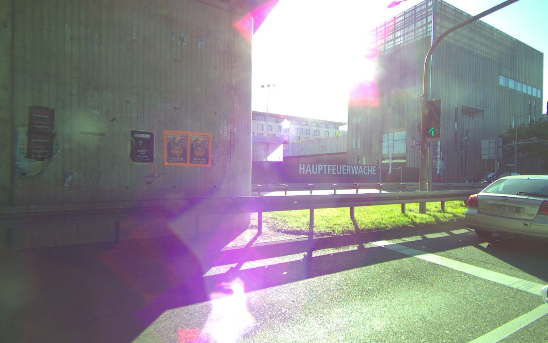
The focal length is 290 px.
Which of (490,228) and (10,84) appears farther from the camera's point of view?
(490,228)

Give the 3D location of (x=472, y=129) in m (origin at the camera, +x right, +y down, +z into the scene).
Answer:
(34.43, -6.91, 50.28)

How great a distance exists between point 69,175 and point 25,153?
2.15 feet

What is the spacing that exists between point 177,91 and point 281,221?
3.52 m

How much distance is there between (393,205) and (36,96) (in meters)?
9.22

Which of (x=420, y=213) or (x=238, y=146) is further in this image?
(x=420, y=213)

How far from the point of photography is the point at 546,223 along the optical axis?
16.4ft

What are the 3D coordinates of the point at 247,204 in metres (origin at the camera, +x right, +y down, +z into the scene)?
(-0.50, 0.60, 5.53)

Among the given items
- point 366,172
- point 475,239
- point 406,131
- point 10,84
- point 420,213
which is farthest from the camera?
point 406,131

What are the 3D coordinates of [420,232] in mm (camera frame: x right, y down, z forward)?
(3458, 1383, 6826)

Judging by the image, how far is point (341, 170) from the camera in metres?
35.2

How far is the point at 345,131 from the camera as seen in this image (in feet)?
194

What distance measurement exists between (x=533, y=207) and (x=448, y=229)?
89.1 inches

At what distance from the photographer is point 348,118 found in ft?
192

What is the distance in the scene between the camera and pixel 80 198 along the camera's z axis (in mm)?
4927

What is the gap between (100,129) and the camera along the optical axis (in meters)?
5.08

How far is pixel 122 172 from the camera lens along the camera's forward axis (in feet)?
17.2

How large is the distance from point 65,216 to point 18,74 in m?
2.29

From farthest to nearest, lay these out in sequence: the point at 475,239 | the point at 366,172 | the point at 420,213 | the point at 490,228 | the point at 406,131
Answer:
the point at 406,131 → the point at 366,172 → the point at 420,213 → the point at 475,239 → the point at 490,228

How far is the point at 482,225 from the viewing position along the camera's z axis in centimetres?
569

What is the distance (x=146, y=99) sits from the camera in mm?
5433

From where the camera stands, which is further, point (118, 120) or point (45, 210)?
point (118, 120)

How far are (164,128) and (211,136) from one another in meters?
0.95
